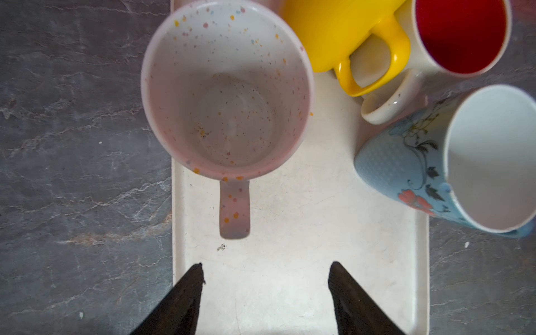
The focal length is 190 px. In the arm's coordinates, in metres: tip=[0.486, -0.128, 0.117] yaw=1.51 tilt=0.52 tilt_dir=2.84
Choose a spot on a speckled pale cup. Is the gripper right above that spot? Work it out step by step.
Speckled pale cup: at (227, 86)
Going straight down, the gripper lands at: (250, 223)
Offset right in the picture: about -0.023 m
Offset up in the picture: about 0.125 m
Picture right, in the arm's axes = (cos(yaw), sin(yaw)) = (cos(1.51), sin(1.51)) = (0.061, 0.998)
Picture up, in the arm's axes = (-sin(yaw), cos(yaw)) = (-0.998, 0.061)
Move = offset right * picture right + offset up * picture up = -0.023 * (0.061, 0.998) + 0.125 * (-0.998, 0.061) = (-0.126, -0.015) m
New position = tip + move = (0.486, -0.128) + (-0.126, -0.015) = (0.360, -0.143) m
Distance to move = sqrt((-0.126)^2 + (-0.015)^2) = 0.127 m
Lined up (within 0.02 m)? 0.127 >= 0.02, so no
